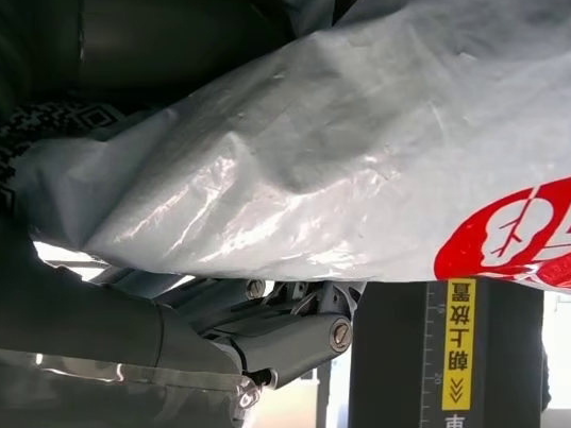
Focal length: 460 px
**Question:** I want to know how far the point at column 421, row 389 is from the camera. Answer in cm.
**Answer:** roughly 32.3 centimeters

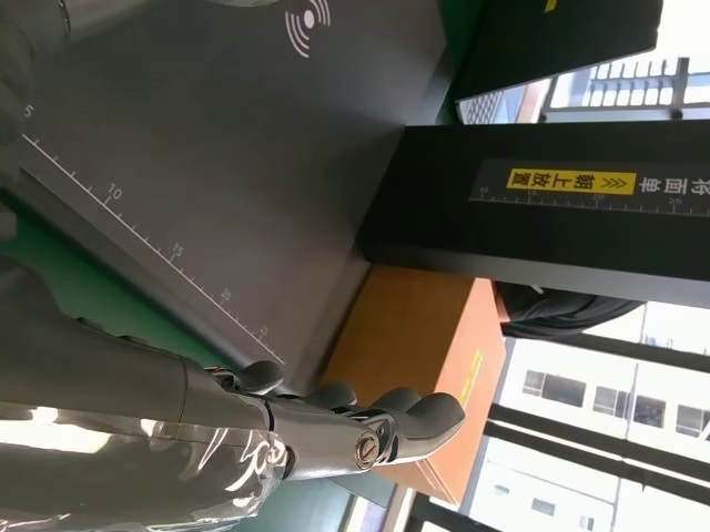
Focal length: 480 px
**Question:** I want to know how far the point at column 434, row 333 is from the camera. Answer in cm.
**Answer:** roughly 48.6 centimeters

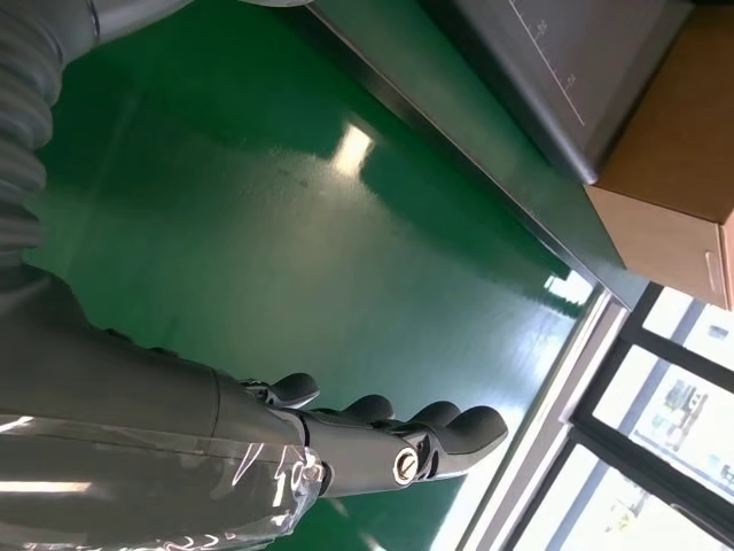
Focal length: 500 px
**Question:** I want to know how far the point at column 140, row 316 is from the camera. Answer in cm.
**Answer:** roughly 28.6 centimeters

